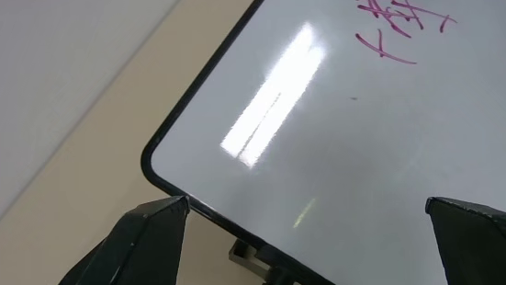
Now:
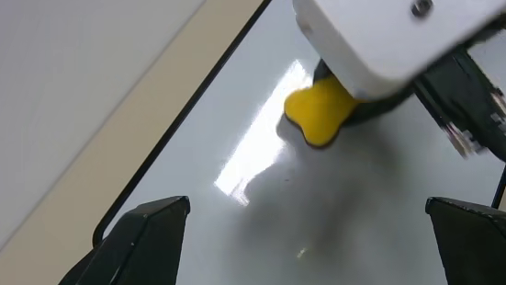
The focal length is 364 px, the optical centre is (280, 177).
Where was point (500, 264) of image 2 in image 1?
on the gripper
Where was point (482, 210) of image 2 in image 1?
on the gripper
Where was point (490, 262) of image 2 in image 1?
on the gripper
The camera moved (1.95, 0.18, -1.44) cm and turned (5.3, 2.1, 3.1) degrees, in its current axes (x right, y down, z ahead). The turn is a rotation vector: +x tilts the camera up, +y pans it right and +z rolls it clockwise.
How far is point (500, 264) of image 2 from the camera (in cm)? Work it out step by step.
Match in image 1: it moves with the camera, so can't triangulate
Depth by eye ~ 7.2 cm
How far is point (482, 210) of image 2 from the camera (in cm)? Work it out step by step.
Match in image 1: it moves with the camera, so can't triangulate
Depth by eye ~ 8.1 cm
